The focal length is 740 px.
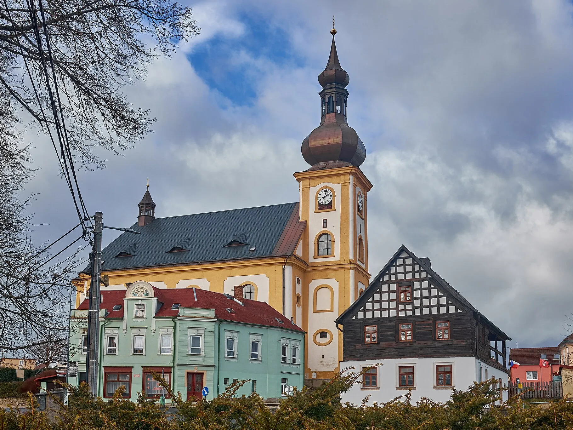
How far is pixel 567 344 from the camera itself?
6428cm

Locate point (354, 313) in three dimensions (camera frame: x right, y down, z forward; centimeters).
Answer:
(371, 541, 4073)

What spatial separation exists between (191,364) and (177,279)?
15499mm

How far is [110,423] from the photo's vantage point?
7.43m

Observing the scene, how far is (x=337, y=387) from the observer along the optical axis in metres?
9.63

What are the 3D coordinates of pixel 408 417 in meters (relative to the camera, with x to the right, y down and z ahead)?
(1.45, 2.41, 8.84)

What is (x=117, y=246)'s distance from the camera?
6005cm

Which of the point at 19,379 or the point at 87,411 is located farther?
the point at 19,379

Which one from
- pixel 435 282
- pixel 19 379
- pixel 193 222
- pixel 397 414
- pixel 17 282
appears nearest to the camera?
pixel 397 414

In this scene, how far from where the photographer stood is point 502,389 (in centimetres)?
959

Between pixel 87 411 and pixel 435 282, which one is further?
pixel 435 282

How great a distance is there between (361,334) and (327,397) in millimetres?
31562

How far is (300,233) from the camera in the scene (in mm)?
52991

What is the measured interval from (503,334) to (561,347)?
35.1 metres

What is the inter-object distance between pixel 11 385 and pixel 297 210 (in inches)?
949

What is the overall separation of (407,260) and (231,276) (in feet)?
56.4

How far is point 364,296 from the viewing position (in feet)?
134

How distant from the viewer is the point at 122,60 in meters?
11.5

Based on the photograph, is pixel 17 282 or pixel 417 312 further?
pixel 417 312

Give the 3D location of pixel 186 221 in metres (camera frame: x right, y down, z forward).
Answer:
(-8.17, 0.57, 61.03)

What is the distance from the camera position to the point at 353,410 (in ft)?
30.0

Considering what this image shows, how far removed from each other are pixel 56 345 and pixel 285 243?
41.6 m

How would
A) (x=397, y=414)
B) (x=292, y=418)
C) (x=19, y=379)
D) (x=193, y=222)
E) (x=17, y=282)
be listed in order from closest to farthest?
(x=292, y=418)
(x=397, y=414)
(x=17, y=282)
(x=19, y=379)
(x=193, y=222)
